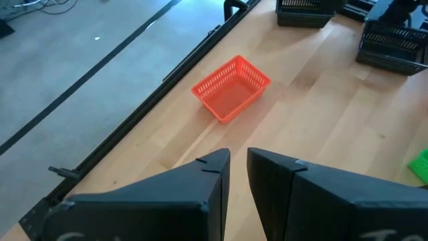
Query: I need the actual distance from the orange basket @ (230, 87) to the spot at (131, 60), not the on-screen one. [cm] No need to be exact. Reply in plain English.
Result: They're about 149 cm apart.
Query: I need the actual distance from the spot at (38, 34) to the spot at (394, 80), not the on-screen one. [cm] No need to be exact. Reply in plain English.
Result: They're about 268 cm apart.
Query: I need the actual distance from the spot at (129, 128) to the spot at (217, 55), not the on-screen one. [cm] No need to be exact. Reply in plain English.
Result: They're about 31 cm apart.
